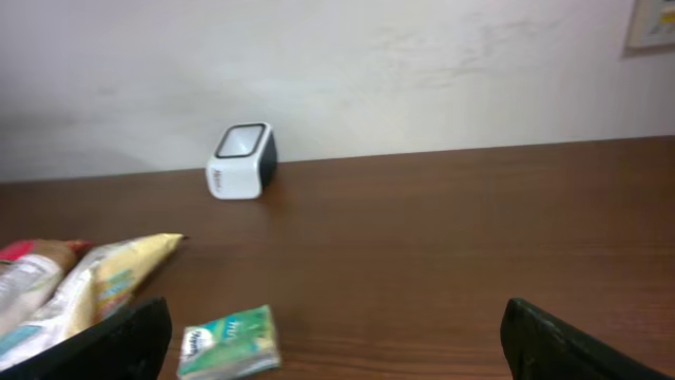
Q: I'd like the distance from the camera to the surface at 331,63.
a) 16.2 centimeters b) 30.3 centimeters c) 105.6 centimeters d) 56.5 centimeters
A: d)
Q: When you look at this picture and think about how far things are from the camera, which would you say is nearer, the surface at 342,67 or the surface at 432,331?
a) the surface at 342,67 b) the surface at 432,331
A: b)
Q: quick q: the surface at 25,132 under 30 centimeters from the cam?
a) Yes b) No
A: b)
